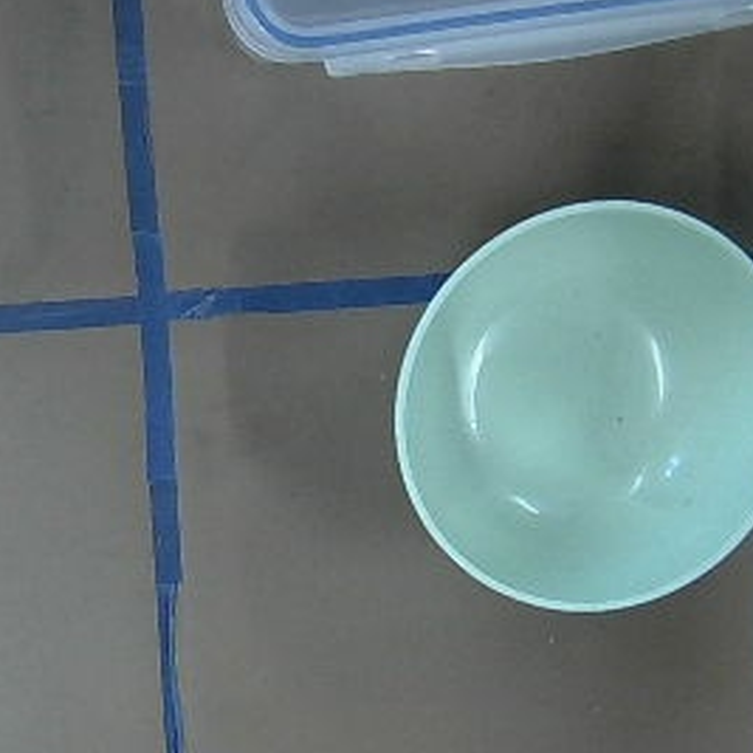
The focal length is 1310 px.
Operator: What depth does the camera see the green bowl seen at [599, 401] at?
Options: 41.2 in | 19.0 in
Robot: 19.0 in
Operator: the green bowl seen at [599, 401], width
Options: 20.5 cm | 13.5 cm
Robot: 13.5 cm
